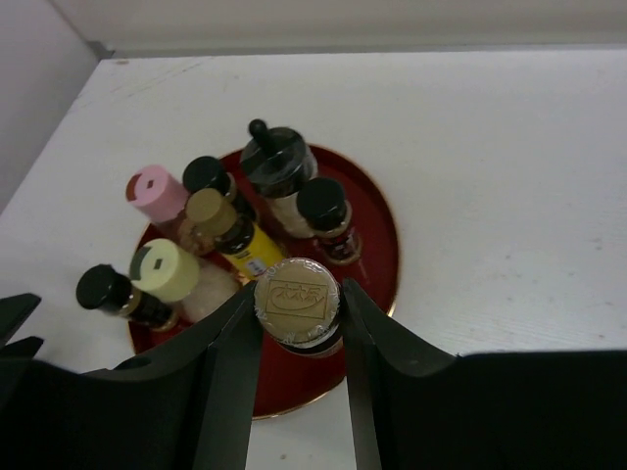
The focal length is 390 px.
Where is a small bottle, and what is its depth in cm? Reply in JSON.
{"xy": [242, 242], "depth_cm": 30.7}
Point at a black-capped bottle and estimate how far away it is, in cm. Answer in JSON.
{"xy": [103, 289], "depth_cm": 32.7}
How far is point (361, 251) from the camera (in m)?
0.394
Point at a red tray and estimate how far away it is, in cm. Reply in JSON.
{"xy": [297, 381], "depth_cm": 35.4}
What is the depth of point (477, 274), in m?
0.359
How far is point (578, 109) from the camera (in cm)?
40.4
